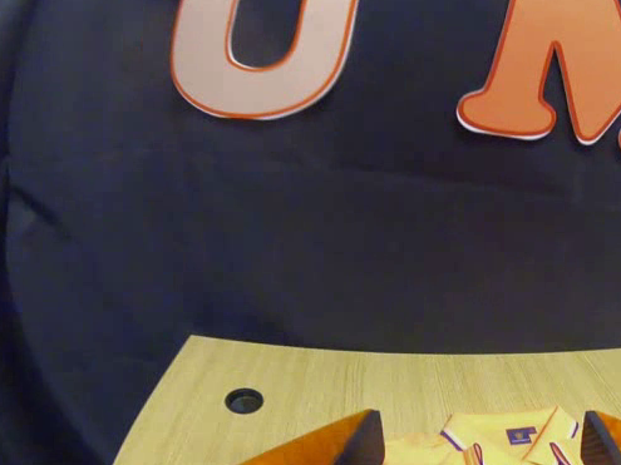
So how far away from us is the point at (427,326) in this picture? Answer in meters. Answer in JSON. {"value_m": 0.58}
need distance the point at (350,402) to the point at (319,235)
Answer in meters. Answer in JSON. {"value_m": 0.27}
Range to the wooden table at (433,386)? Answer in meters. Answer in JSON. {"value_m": 0.54}
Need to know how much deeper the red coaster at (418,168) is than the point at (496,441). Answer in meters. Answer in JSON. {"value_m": null}
